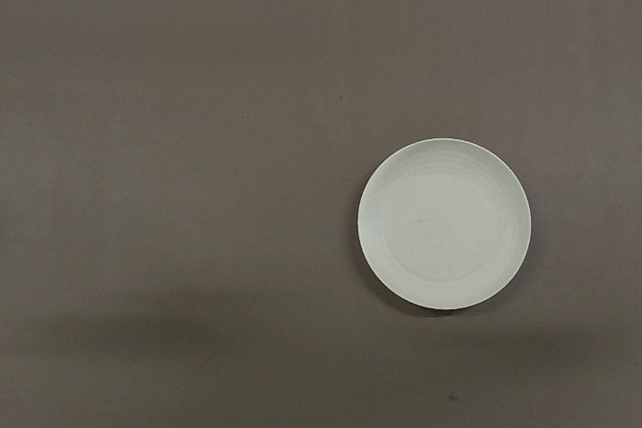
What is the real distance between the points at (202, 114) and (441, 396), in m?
0.50
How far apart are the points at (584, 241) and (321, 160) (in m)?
0.37
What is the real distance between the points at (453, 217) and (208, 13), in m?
0.44
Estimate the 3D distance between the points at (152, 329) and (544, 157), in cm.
57.8
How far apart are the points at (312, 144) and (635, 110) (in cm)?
44.6
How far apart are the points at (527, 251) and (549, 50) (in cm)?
28.4
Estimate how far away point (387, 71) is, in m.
0.88
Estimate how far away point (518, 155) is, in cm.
87.4
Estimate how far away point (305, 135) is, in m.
0.88
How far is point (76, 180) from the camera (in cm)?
86.7
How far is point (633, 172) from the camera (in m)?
0.87
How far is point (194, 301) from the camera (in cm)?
84.7
